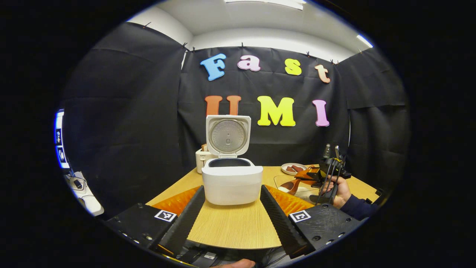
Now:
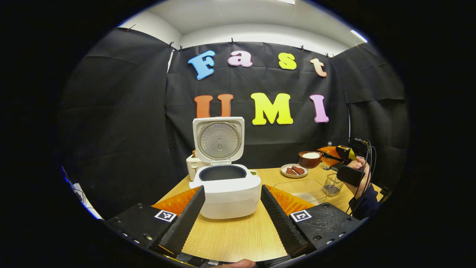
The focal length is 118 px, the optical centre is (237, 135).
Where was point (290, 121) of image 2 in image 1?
[293, 124]
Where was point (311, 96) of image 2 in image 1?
[313, 101]
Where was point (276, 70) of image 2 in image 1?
[282, 75]
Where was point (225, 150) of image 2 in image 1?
[232, 144]
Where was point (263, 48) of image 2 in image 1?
[271, 54]
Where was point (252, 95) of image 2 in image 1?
[258, 98]
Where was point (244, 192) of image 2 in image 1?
[248, 179]
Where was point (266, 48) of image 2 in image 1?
[274, 54]
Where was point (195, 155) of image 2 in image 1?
[203, 149]
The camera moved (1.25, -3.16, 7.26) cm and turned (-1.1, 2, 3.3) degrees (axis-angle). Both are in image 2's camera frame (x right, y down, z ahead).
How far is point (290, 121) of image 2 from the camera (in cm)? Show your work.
In image 1: (293, 124)
Lens distortion: small
Without the rotation = (293, 124) rotated by (1.1, -2, -3.3) degrees = (287, 119)
Disparity in x = 287 - 290 = -3 px, too small to triangulate
Depth ≈ 90.4 cm
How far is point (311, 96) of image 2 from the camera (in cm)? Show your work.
In image 1: (313, 101)
Lens distortion: too large to triangulate
Depth ≈ 86.5 cm
